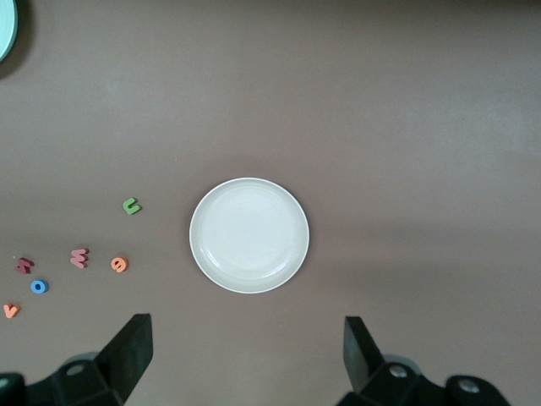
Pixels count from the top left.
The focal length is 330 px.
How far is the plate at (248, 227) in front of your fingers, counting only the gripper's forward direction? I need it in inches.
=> 15.6 inches
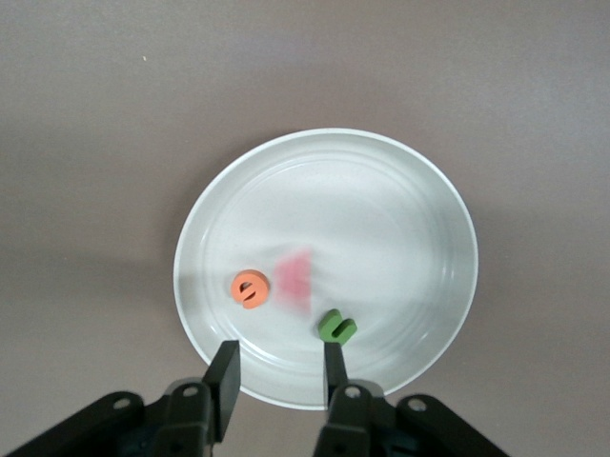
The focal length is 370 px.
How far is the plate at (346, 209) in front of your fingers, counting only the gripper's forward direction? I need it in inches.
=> 3.5 inches
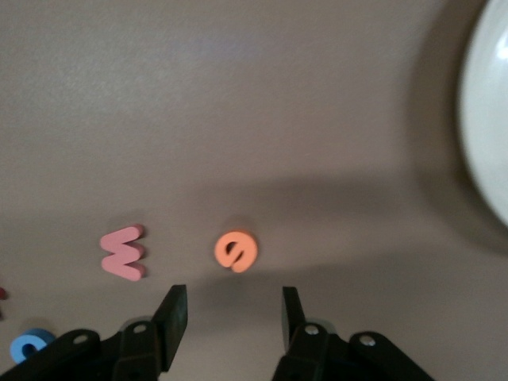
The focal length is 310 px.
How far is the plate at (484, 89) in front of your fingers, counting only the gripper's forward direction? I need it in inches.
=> 0.9 inches
